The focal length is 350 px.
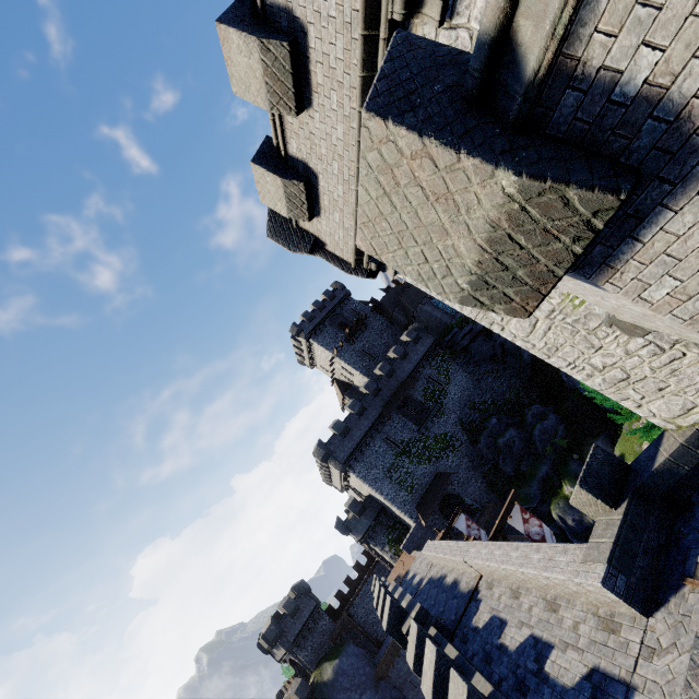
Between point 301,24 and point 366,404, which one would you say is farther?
point 366,404

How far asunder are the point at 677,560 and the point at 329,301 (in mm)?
49143

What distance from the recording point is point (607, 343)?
308 inches

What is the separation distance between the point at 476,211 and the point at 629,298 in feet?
4.87

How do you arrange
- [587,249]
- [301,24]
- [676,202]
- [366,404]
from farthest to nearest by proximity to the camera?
[366,404] > [301,24] > [587,249] > [676,202]

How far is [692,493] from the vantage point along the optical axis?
27.0ft

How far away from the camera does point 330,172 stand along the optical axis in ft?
28.9

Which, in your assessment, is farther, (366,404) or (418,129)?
(366,404)

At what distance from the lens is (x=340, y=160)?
832cm

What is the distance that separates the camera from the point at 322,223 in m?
10.5

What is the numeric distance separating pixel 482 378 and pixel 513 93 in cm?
4334

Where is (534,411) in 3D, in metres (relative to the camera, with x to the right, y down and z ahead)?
(19.37, 6.46, 36.56)

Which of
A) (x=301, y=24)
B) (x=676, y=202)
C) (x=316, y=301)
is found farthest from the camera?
(x=316, y=301)

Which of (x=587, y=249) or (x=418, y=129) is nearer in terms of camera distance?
(x=418, y=129)

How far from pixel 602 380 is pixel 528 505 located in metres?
28.7

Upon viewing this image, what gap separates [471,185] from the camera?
92.5 inches

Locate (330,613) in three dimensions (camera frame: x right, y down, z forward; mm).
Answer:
(-2430, 33536, 44438)

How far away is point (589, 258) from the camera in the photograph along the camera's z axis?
2.75m

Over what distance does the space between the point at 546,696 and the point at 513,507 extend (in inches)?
379

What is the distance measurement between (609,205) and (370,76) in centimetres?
618

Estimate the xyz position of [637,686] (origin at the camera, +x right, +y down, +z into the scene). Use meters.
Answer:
(5.52, 6.47, 6.71)

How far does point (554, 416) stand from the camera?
34.9m

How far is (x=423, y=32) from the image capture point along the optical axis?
5750mm
